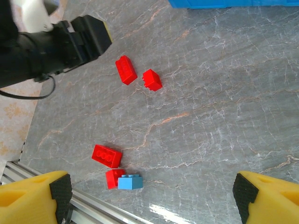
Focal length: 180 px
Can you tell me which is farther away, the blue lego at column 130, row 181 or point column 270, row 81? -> the blue lego at column 130, row 181
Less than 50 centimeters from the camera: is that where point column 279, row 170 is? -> yes
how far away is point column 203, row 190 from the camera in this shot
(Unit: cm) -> 27.5 centimeters
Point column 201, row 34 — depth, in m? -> 0.347 meters
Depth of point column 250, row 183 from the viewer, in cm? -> 7.8 centimeters
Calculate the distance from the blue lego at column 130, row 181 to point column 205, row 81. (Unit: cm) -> 21.7 centimeters
